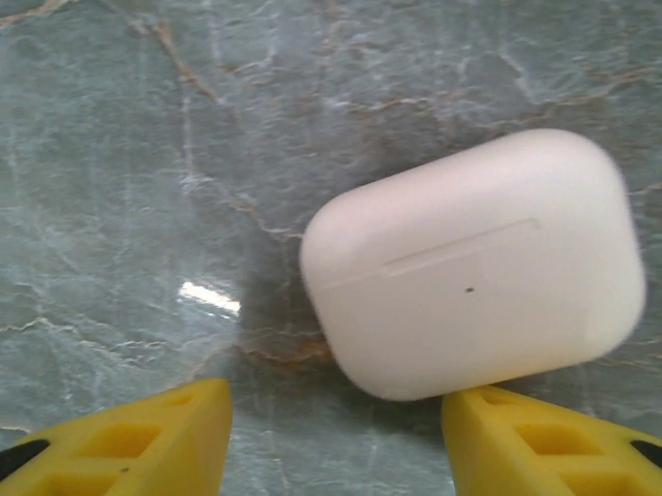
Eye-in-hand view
1. In this picture, how far from the camera is the spot at (211, 126)? Answer in cm. A rough figure will do. Digits only.
9
2. What is the range offset of the spot at (82, 44) behind the closed white charging case at (472, 264)? Answer in cm. A rough figure will do. Digits only.
3
3. Tell me the distance from the viewpoint to the tabletop at (124, 155). Answer in cm. A rough figure will do. Digits only.
10
4. How far does the camera sit from the spot at (499, 214)? Answer in cm. A rough figure will do. Digits only.
7
5. Could you check if the spot at (383, 360) is closer to the camera than 18 centimetres? (Y/N)
Y
6. Depth to the spot at (180, 29), please. Answer in cm. A rough figure will do. Digits only.
9
